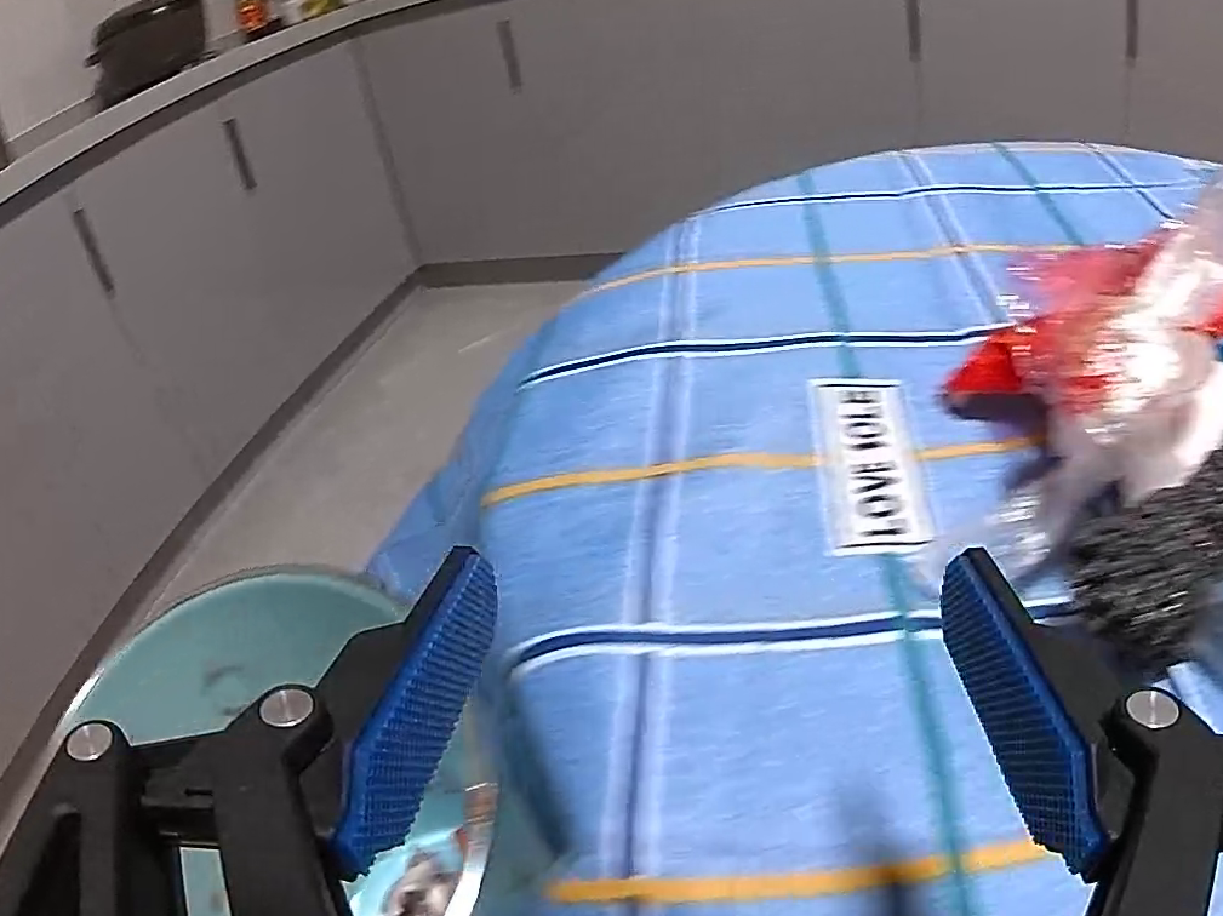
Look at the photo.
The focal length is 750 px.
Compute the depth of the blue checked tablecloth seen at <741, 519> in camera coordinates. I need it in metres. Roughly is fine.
approx. 0.26m
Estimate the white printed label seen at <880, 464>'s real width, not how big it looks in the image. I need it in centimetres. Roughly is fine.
approx. 4cm
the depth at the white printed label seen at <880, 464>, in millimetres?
approx. 276mm
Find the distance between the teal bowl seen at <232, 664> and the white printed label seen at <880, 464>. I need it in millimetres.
approx. 314mm
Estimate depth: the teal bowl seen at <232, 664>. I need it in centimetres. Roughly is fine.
approx. 29cm
